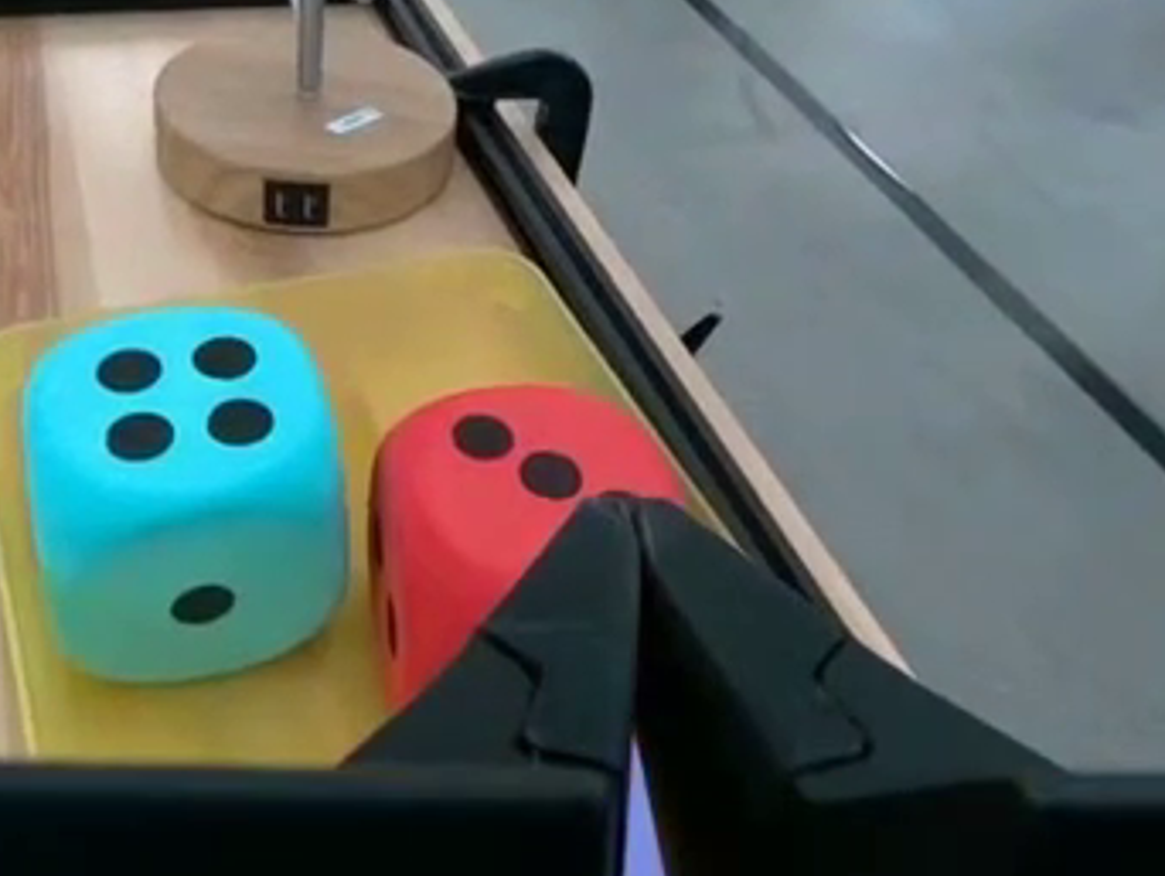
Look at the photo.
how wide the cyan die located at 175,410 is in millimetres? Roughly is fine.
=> About 79 millimetres.
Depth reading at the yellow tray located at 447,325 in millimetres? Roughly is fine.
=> It's 443 millimetres away.
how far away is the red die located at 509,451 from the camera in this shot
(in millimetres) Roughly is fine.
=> About 302 millimetres.
